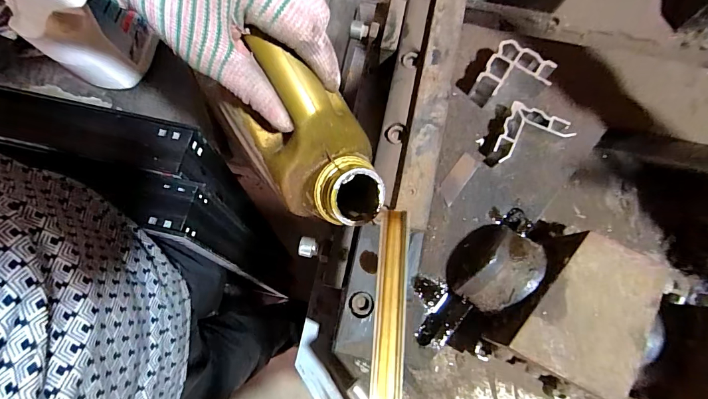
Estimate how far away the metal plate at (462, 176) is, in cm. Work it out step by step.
Opposite edges: (472, 157), (442, 198)
Physical span ≈ 4.6 cm
Apparent span = sqrt((472 - 442)^2 + (198 - 157)^2) = 51 px
Focal length ≈ 370 px
Depth = focal length * physical span / apparent span = 370 * 4.6 / 51 = 33.4 cm
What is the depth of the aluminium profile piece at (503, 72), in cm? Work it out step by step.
Opposite edges: (516, 41), (479, 107)
Physical span ≈ 6.8 cm
Apparent span = sqrt((516 - 479)^2 + (107 - 41)^2) = 76 px
Depth = focal length * physical span / apparent span = 370 * 6.8 / 76 = 33.1 cm
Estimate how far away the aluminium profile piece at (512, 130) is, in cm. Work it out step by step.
Opposite edges: (481, 154), (570, 121)
Physical span ≈ 8.3 cm
Apparent span = sqrt((570 - 481)^2 + (154 - 121)^2) = 95 px
Depth = focal length * physical span / apparent span = 370 * 8.3 / 95 = 32.3 cm
